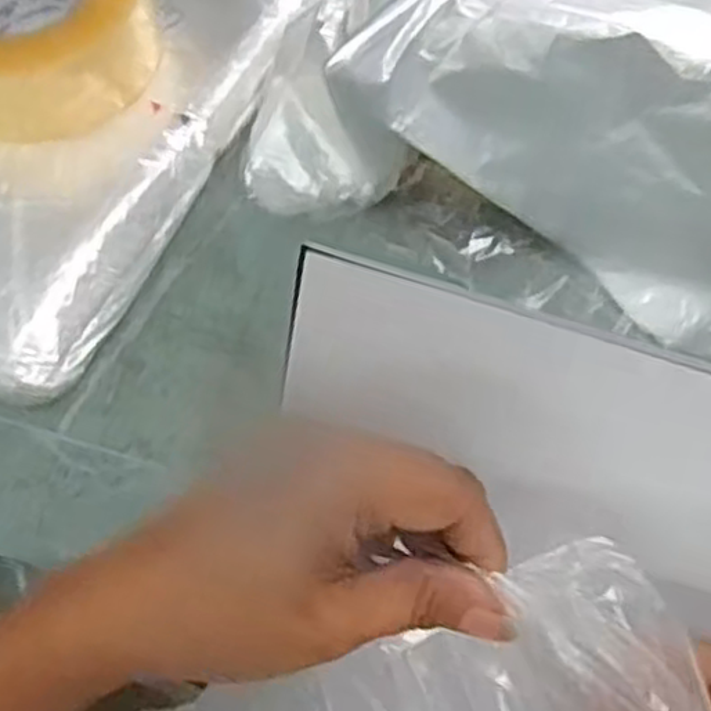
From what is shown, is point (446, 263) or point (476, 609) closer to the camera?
point (476, 609)

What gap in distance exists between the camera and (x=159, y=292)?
0.49m

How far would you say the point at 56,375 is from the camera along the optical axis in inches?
17.68

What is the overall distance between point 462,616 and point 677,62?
0.27 metres

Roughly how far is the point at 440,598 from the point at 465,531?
21 millimetres

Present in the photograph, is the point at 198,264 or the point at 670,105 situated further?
the point at 198,264

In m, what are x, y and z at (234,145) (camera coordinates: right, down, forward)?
(-0.071, -0.121, 0.519)

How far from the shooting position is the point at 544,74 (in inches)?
16.24

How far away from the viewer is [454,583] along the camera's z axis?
251 millimetres

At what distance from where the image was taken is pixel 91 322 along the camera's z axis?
0.46 m

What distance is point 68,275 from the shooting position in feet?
1.51

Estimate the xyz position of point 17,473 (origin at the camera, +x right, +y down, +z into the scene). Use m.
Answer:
(-0.167, 0.058, 0.436)

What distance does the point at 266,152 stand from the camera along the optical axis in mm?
512

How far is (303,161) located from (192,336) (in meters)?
0.12

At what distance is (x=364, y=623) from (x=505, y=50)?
27.7 centimetres

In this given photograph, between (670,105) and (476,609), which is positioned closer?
(476,609)

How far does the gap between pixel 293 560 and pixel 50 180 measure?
0.34 m

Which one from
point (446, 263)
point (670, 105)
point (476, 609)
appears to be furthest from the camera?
point (446, 263)

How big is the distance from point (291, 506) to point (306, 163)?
1.042ft

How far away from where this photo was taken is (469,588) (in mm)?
252

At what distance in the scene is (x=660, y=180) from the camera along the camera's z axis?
0.43m

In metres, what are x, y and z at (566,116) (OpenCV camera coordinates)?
(0.099, -0.112, 0.424)

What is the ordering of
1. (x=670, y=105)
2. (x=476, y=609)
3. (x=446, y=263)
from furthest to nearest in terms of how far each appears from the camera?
(x=446, y=263) → (x=670, y=105) → (x=476, y=609)
